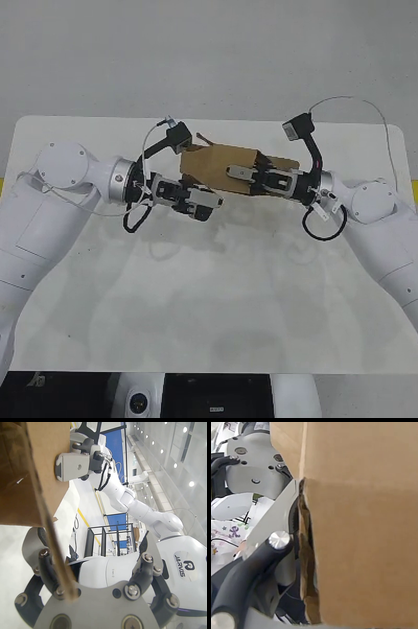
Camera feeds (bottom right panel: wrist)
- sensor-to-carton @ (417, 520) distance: 65 mm
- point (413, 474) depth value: 75 mm
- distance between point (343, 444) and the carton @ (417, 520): 42 mm
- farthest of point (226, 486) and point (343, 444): point (226, 486)
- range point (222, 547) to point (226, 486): 793 mm
